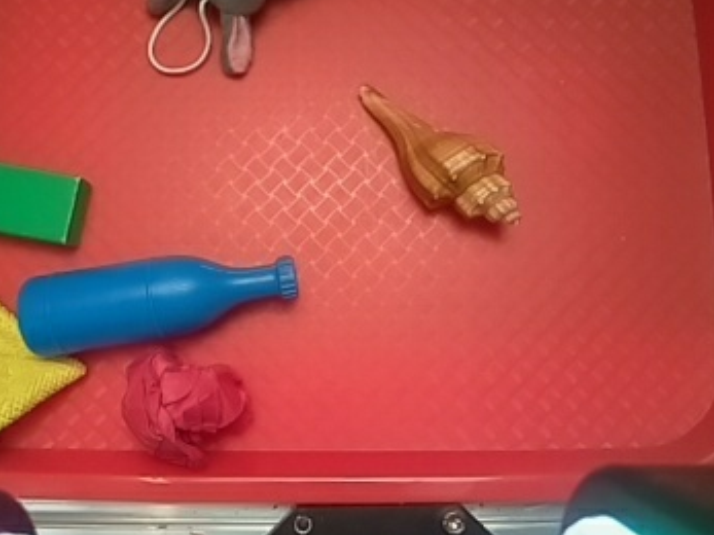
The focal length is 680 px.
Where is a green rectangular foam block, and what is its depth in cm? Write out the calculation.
Location: (13, 202)
Edge pixels: (6, 237), (19, 166)
Apparent size = √((19 − 6)² + (237 − 166)²) = 72 px
Real size ≈ 3.4 cm
Depth = focal length × real size ÷ apparent size = 680 × 3.4 ÷ 72 = 32.1 cm
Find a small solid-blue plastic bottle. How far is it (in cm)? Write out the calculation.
Location: (147, 301)
Edge pixels: (20, 321), (298, 275)
Apparent size = √((298 − 20)² + (321 − 275)²) = 282 px
Real size ≈ 12.3 cm
Depth = focal length × real size ÷ apparent size = 680 × 12.3 ÷ 282 = 29.7 cm
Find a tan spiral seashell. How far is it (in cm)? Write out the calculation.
Location: (443, 163)
Edge pixels: (417, 198), (449, 131)
Apparent size = √((449 − 417)² + (198 − 131)²) = 74 px
Real size ≈ 3.3 cm
Depth = focal length × real size ÷ apparent size = 680 × 3.3 ÷ 74 = 30.3 cm
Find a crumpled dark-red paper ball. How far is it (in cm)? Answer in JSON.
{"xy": [186, 406], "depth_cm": 27.9}
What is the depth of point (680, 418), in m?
0.307
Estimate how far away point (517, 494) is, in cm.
28.9
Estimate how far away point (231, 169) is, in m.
0.321
